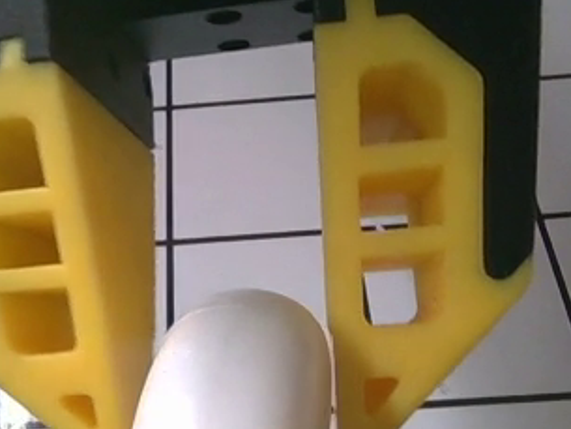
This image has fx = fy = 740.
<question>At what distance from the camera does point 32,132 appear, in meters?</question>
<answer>Somewhere near 0.095 meters.</answer>
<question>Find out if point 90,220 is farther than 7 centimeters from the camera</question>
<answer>yes</answer>
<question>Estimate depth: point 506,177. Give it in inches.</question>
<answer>About 3.7 inches from the camera.</answer>
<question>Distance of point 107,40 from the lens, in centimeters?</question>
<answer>I'd estimate 11.6 centimeters.</answer>
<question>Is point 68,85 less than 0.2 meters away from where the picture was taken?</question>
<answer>yes</answer>
